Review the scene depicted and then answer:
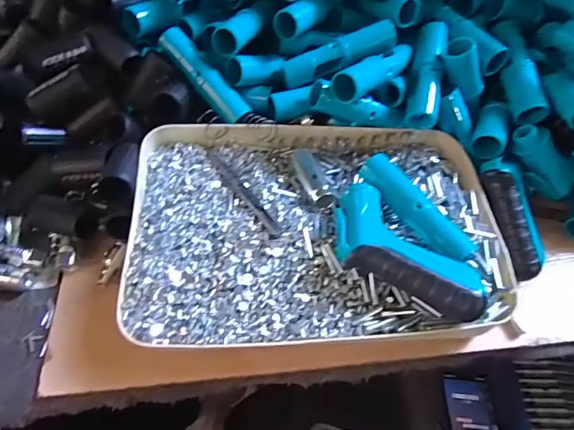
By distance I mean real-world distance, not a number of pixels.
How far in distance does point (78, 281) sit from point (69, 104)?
181 mm

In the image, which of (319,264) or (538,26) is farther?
(538,26)

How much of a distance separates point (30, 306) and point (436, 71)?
45.6 centimetres

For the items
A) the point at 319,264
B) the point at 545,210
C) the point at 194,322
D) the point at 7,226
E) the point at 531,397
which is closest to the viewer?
the point at 194,322

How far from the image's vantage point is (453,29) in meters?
0.46

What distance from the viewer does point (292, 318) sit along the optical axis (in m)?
0.33

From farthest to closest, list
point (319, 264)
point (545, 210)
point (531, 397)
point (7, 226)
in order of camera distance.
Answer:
point (531, 397) > point (545, 210) > point (7, 226) > point (319, 264)

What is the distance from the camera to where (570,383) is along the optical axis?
1.858ft

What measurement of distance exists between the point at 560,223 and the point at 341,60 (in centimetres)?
28.4

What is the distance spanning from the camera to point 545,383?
580mm

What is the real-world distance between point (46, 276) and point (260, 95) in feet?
0.95

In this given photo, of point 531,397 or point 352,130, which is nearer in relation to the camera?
point 352,130

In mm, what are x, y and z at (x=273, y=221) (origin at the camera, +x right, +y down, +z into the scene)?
(-13, 5, 375)

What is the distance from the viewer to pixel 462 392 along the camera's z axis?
0.66 meters

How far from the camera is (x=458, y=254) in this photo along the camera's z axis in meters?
0.35

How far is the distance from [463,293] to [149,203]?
276 millimetres

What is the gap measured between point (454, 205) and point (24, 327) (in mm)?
415

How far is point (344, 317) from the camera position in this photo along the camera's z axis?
1.108 ft

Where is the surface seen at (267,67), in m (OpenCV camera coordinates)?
(-0.021, -0.153, 0.434)

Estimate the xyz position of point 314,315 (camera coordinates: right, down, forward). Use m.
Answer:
(0.021, 0.080, 0.336)

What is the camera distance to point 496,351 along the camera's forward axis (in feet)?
1.25

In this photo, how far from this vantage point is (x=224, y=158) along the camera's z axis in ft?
1.41

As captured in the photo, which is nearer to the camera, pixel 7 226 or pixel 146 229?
pixel 146 229
